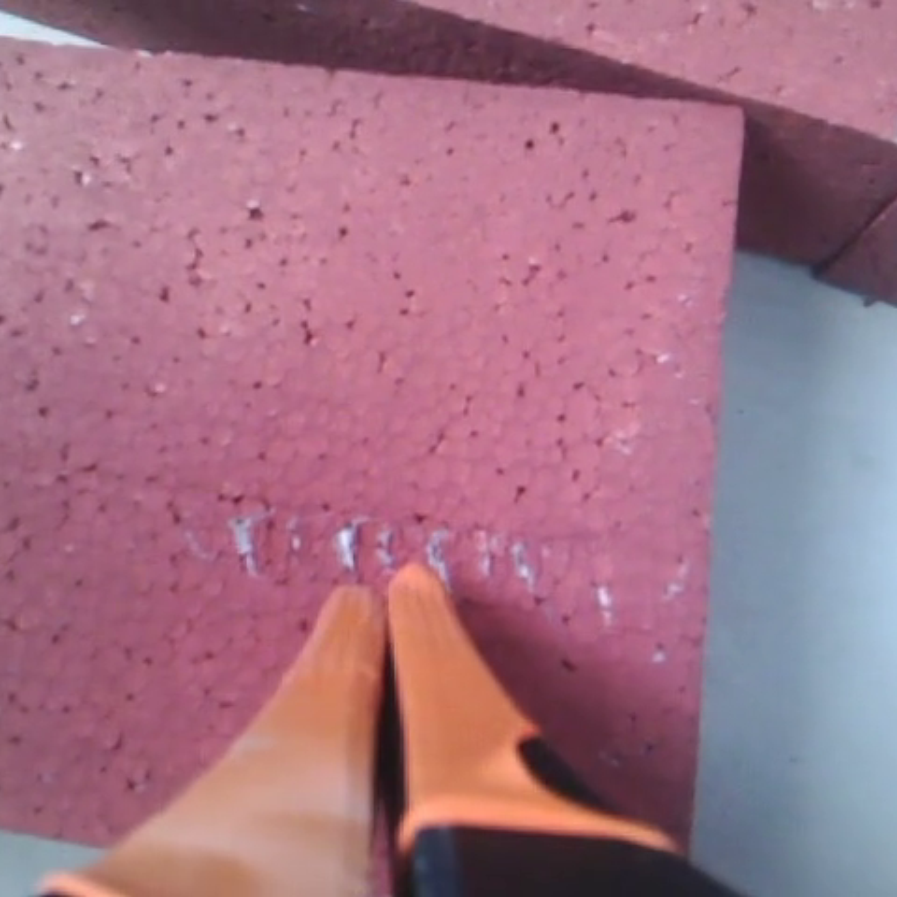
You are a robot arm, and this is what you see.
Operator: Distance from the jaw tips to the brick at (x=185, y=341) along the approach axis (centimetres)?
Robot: Moving straight along its axis, the tool tip reaches the level of the brick at (x=185, y=341) after 2.6 cm.
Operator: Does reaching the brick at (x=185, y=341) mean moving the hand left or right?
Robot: To line up with the brick at (x=185, y=341), the gripper must shift left.
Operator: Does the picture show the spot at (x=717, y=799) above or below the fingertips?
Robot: The spot at (x=717, y=799) appears below the fingertips in the picture.
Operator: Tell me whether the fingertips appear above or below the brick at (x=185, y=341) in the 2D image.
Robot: The fingertips appear below the brick at (x=185, y=341) in the 2D image.
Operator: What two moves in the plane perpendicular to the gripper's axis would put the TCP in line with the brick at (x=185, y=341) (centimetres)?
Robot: In the gripper frame, pointing the fingers straight at the brick at (x=185, y=341) calls for a shift of 2.9 cm to the left and 3.5 cm up.
